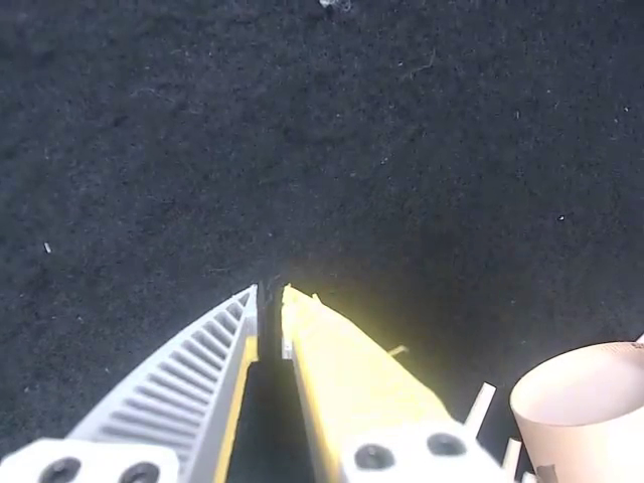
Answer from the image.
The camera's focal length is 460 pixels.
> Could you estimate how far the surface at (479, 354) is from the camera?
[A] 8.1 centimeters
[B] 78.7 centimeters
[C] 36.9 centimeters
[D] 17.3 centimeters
[D] 17.3 centimeters
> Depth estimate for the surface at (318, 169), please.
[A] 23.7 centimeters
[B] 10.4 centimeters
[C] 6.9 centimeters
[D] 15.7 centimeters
[D] 15.7 centimeters
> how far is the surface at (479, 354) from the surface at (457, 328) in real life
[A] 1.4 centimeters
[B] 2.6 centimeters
[A] 1.4 centimeters
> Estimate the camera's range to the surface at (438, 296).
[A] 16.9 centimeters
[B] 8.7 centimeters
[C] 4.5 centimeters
[A] 16.9 centimeters
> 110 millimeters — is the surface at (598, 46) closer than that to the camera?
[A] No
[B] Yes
[A] No
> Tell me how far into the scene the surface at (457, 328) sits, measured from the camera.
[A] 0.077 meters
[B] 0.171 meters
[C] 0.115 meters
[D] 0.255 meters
[B] 0.171 meters
